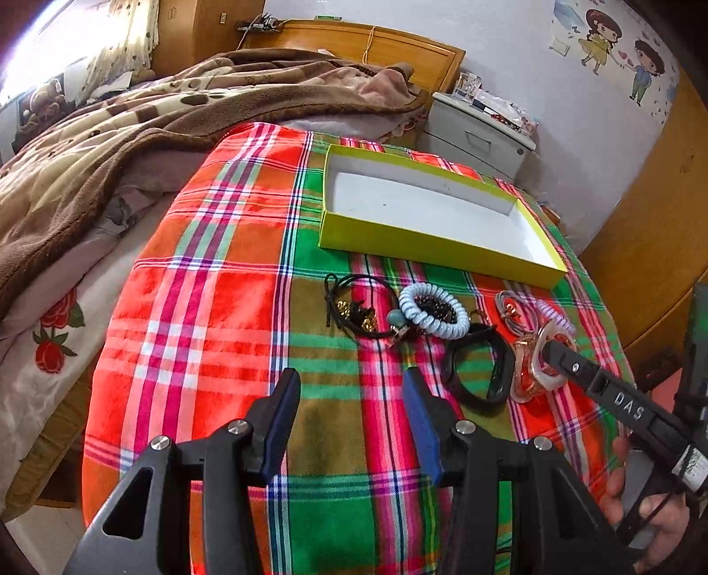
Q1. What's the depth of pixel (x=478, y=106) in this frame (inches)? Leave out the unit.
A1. 30.5

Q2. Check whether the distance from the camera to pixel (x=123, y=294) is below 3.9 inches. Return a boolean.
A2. false

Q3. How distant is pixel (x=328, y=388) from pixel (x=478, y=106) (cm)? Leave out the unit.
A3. 115.9

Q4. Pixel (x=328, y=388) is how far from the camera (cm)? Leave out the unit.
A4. 14.9

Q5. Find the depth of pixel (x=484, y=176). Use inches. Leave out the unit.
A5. 16.5

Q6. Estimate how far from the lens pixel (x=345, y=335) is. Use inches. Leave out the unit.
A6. 6.7

